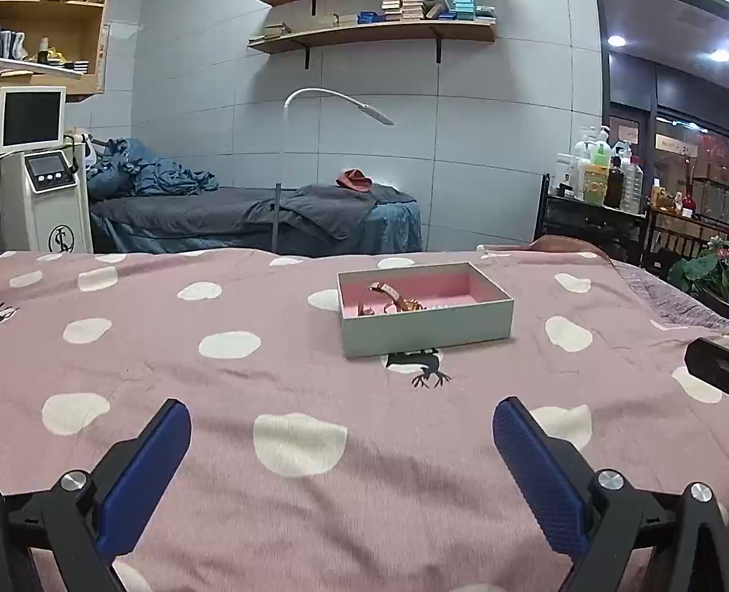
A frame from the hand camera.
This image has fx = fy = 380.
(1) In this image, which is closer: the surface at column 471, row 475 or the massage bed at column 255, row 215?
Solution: The surface at column 471, row 475
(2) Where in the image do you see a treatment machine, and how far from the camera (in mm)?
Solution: column 40, row 184, 975 millimeters
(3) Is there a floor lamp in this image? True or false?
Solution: True
